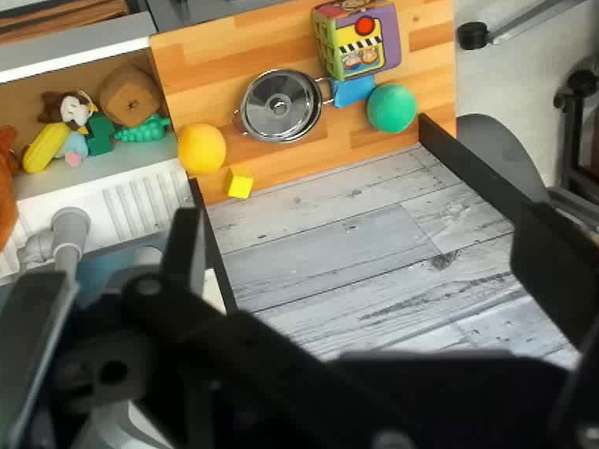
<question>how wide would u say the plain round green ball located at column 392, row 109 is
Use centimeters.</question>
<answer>I'd put it at 6.5 centimeters.</answer>
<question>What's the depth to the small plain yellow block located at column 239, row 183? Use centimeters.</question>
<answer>Depth: 77.1 centimeters.</answer>
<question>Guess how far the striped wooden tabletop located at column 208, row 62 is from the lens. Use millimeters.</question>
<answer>Estimated at 703 millimeters.</answer>
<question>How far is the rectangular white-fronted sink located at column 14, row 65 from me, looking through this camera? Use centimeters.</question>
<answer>68.2 centimeters from the camera.</answer>
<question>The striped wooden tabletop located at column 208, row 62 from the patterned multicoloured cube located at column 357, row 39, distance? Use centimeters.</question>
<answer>Approximately 18.2 centimeters.</answer>
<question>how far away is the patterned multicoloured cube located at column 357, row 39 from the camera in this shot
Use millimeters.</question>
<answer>The depth is 684 millimeters.</answer>
